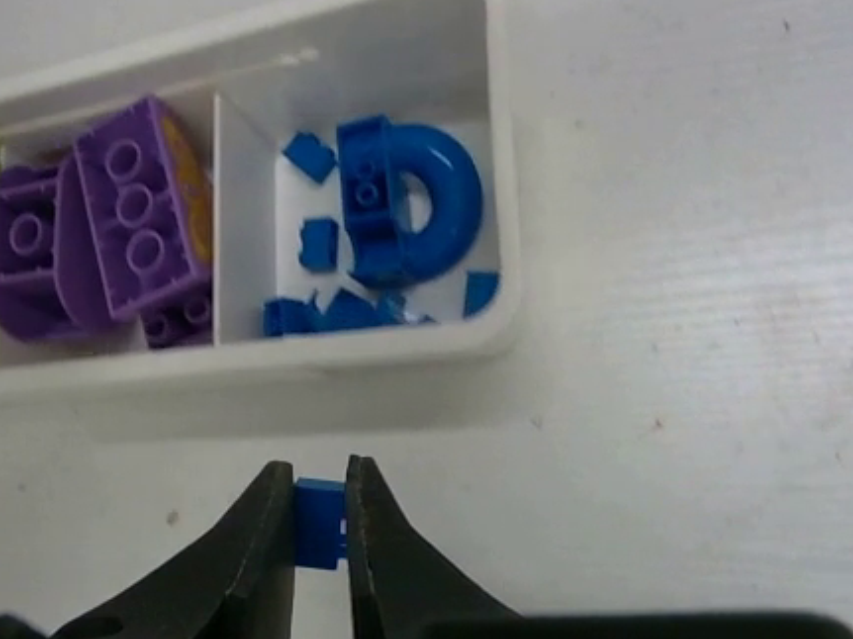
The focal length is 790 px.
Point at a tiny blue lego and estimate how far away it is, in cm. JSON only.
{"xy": [321, 503], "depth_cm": 13.8}
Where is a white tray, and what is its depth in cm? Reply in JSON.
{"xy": [499, 155], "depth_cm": 17.7}
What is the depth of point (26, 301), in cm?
26.0
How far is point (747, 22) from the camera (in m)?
0.220
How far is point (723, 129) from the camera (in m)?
0.218
